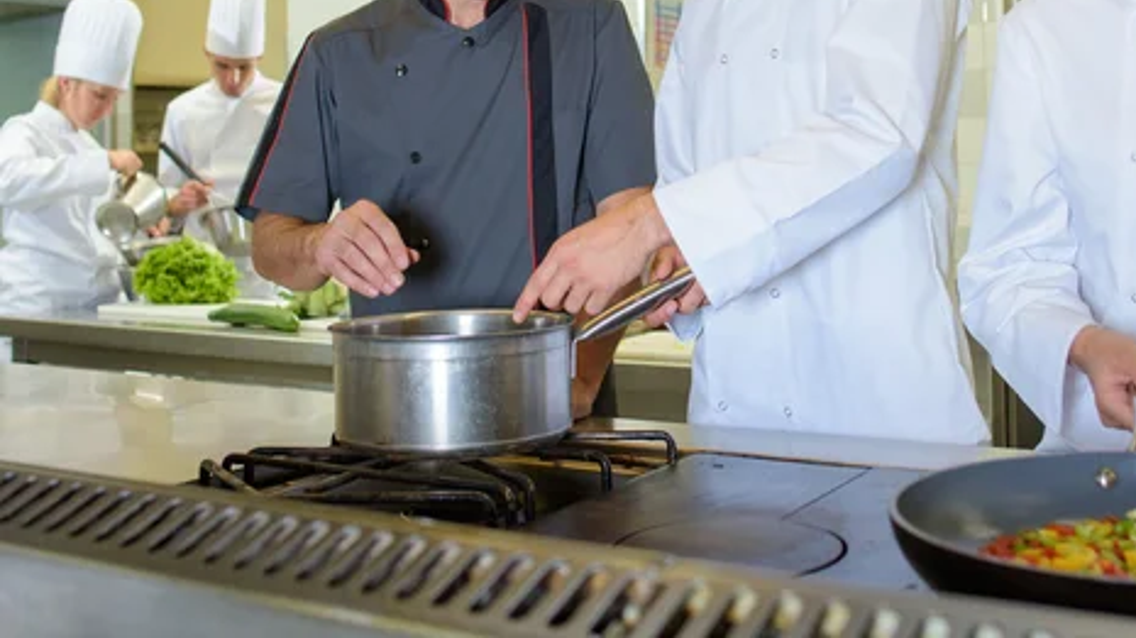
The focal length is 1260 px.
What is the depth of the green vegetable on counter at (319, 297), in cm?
307.6
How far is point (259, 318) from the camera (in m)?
2.956
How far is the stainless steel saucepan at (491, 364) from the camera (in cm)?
98.7
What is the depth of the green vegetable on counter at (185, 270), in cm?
349.0
